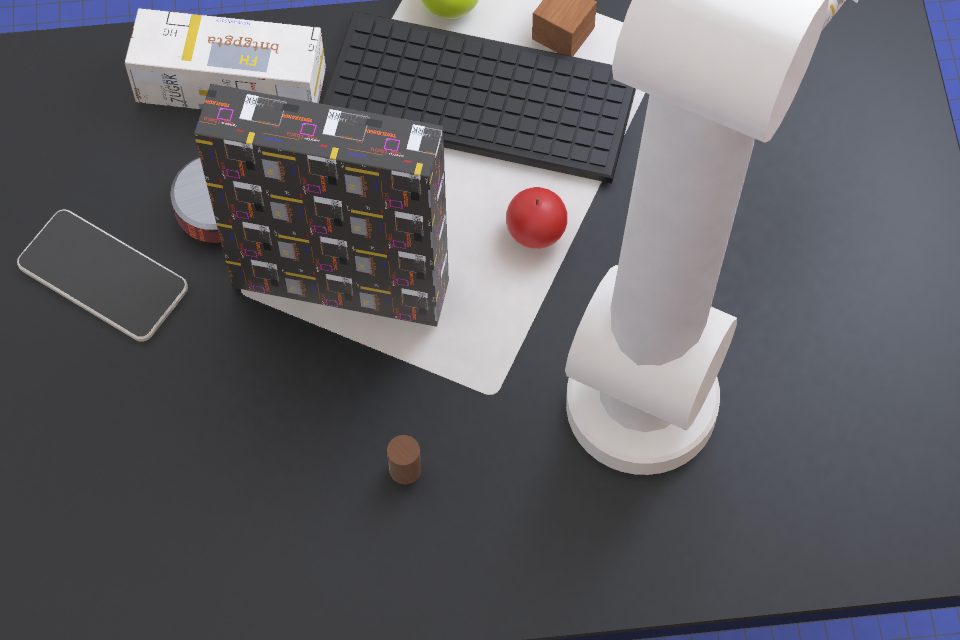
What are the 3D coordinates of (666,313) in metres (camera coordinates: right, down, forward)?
(0.152, -0.005, 1.624)

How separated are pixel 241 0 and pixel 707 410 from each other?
4.221 ft

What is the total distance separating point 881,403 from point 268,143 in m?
0.628

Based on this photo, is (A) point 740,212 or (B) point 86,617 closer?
(B) point 86,617

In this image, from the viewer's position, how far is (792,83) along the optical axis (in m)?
1.386

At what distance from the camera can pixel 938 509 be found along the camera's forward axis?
181.6 centimetres

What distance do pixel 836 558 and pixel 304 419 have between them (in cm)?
50.3

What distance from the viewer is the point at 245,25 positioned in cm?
196.8

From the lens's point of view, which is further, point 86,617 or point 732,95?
point 86,617

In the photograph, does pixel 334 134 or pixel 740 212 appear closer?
pixel 334 134

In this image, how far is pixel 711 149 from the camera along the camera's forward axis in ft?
4.698

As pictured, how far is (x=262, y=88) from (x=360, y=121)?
314 mm

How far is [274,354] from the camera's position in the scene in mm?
1888

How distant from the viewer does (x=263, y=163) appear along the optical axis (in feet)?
5.536

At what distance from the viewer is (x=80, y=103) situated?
201.4 centimetres

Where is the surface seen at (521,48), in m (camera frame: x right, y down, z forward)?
(0.042, -0.275, 2.023)

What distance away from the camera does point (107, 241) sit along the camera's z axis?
1933 mm
